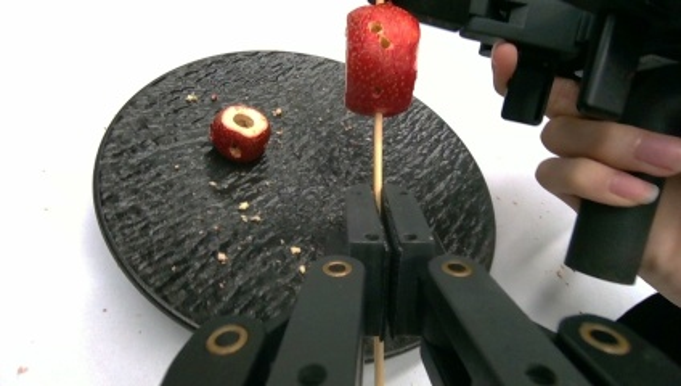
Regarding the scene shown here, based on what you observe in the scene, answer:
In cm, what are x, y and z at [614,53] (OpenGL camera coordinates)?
(8.4, 4.3, -10.6)

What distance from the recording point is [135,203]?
0.493 ft

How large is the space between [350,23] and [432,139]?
16.7 cm

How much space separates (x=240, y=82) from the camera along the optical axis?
225 mm

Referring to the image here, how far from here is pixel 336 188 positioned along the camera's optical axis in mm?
200

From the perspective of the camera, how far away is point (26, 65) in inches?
8.23

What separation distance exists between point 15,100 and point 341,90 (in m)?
0.191

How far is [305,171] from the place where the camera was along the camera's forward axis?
202 mm

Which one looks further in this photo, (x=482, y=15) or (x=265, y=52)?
(x=265, y=52)

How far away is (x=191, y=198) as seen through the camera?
166 mm

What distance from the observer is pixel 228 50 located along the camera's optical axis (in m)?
0.272

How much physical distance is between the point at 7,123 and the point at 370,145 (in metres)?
0.199

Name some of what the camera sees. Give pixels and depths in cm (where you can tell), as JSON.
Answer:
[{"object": "black round plate", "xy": [161, 200], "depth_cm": 15.8}, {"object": "thin wooden skewer", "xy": [378, 151]}]

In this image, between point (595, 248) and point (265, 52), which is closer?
point (595, 248)

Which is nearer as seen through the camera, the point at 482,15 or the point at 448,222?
the point at 482,15

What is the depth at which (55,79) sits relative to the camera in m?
0.208

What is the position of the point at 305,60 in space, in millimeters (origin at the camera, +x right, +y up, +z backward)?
(-25, 97, -253)

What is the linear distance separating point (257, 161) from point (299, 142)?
0.032m
